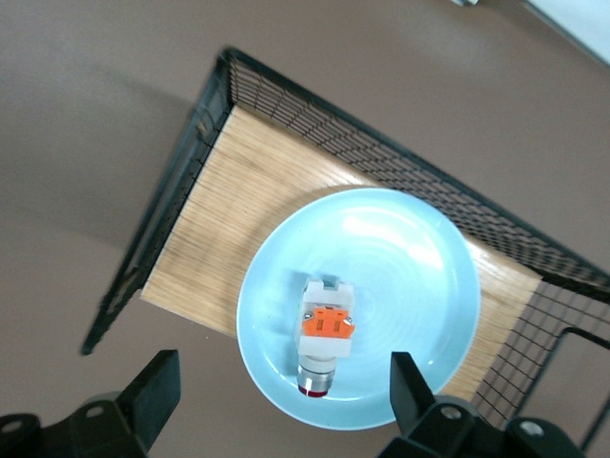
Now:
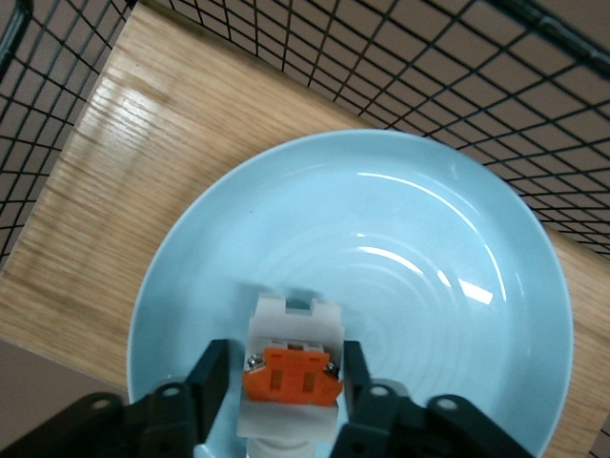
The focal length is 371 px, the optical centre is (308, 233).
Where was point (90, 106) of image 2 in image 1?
[206, 168]
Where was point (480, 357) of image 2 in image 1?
[429, 312]
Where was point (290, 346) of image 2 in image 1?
[326, 307]
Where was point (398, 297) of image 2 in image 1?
[383, 278]
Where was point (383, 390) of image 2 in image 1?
on the gripper
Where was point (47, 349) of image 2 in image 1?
[180, 310]
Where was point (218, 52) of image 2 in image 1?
[282, 136]
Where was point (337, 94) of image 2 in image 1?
[351, 159]
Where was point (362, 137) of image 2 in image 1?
[367, 192]
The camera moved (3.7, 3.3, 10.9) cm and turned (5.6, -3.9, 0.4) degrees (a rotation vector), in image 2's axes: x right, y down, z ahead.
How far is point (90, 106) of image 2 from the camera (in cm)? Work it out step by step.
In image 1: (206, 168)
Lens distortion: small
With the camera's turn undone = (206, 168) rotated by (-5.6, 3.9, -0.4) degrees = (233, 206)
Parallax in x = 233 - 90 = 143 px
Pixels from centre = 233 - 308 = -75 px
Depth = (focal length * move right - pixels from centre * move ahead) / parallax = (371 * 3.7 - (-75) * 10.9) / 143 = (1372.7 - (-817.5)) / 143 = 2190.2 / 143 = 15.3 cm
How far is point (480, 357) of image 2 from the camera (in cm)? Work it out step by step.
In image 1: (429, 312)
Lens distortion: small
With the camera's turn undone = (429, 312) rotated by (-5.6, 3.9, -0.4) degrees = (462, 352)
Parallax in x = 462 - 480 = -18 px
Pixels from centre = 462 - 308 = 154 px
Depth = (focal length * move right - pixels from centre * move ahead) / parallax = (371 * 3.7 - 154 * 10.9) / (-18) = (1372.7 - 1678.6) / (-18) = -305.9 / (-18) = 17.0 cm
